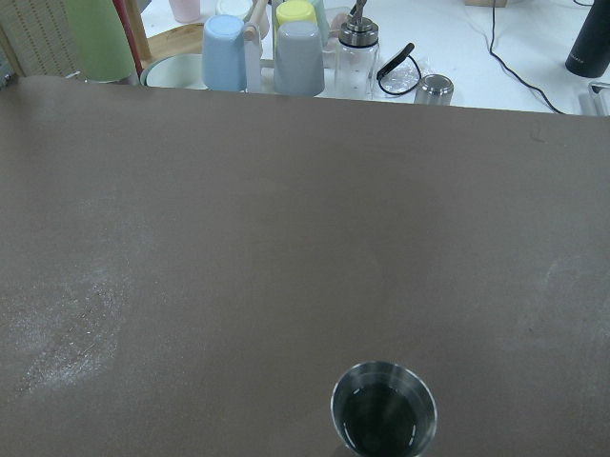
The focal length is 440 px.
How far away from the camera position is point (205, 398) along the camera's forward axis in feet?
1.040

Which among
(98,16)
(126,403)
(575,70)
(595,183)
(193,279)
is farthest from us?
(575,70)

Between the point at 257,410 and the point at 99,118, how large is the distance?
1.347ft

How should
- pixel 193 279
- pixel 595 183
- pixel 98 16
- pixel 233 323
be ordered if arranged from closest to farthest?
pixel 233 323 → pixel 193 279 → pixel 595 183 → pixel 98 16

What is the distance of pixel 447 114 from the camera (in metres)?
0.549

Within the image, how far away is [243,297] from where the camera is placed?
1.226ft

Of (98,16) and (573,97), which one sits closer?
(98,16)

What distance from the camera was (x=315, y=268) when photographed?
15.54 inches

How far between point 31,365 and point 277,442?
195 mm

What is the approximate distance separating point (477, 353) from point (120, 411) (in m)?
0.265

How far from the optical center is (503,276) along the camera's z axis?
15.34 inches

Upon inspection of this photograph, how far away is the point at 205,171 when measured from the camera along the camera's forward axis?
1.567ft

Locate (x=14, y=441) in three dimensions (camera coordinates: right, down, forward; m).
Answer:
(-0.196, 0.142, 0.296)

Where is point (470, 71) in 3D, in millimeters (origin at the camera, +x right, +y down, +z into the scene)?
(308, -298, 827)

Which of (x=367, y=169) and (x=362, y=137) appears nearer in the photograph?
(x=367, y=169)

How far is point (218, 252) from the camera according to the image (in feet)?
1.329

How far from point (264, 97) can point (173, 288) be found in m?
0.298

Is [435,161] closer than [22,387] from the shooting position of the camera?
No

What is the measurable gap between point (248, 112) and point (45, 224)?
259 mm

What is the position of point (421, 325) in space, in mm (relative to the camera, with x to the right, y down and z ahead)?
(94, 76, 357)

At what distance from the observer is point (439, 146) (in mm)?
508

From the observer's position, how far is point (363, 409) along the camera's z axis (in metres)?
0.221

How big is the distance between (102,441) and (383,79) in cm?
68.5
